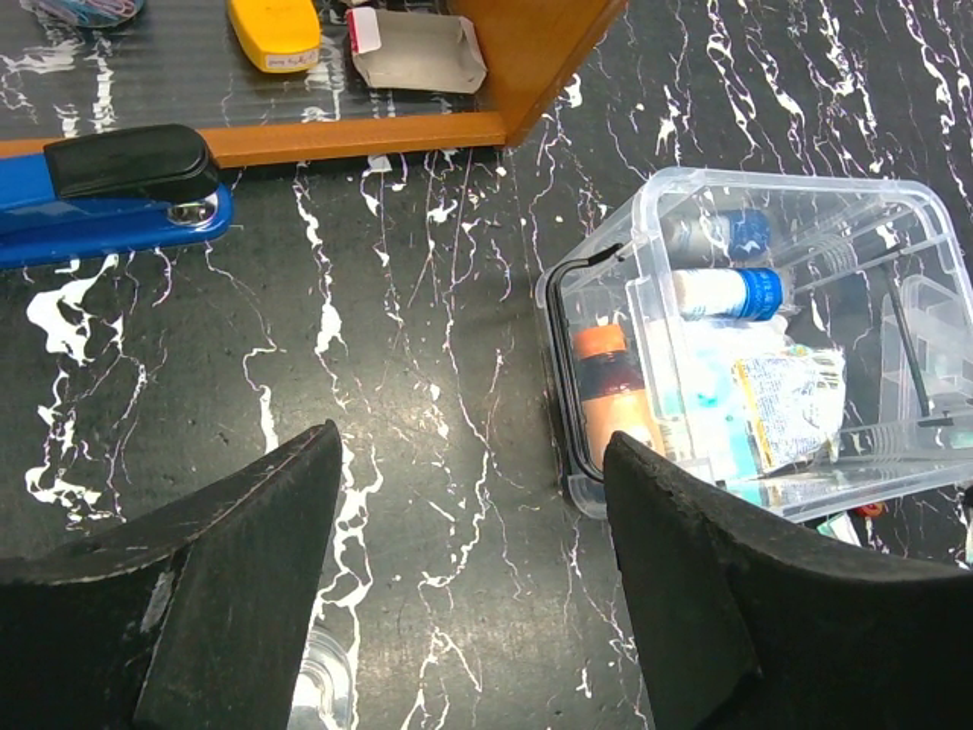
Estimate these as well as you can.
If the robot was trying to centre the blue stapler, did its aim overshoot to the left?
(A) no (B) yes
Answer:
A
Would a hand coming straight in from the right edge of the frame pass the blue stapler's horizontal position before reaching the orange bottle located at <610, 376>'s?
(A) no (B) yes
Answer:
A
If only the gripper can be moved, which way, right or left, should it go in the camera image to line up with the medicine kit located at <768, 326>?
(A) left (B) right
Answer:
B
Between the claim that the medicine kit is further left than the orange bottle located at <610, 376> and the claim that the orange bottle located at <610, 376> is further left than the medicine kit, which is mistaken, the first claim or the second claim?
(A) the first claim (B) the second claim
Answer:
A
